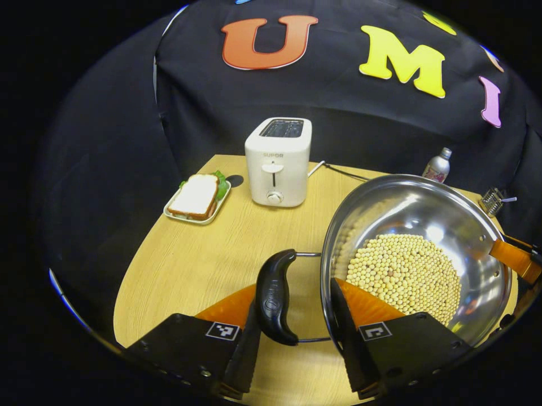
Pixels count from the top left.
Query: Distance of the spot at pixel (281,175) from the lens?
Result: 0.32 metres.
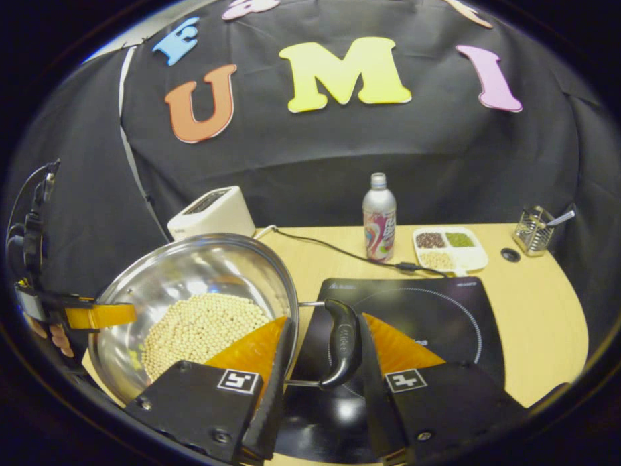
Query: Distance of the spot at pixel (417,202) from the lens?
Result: 0.59 metres.
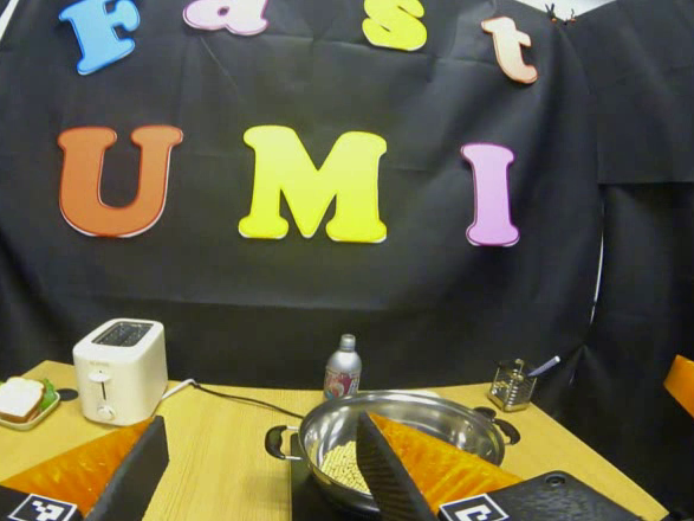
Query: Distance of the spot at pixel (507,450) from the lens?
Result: 0.51 metres.
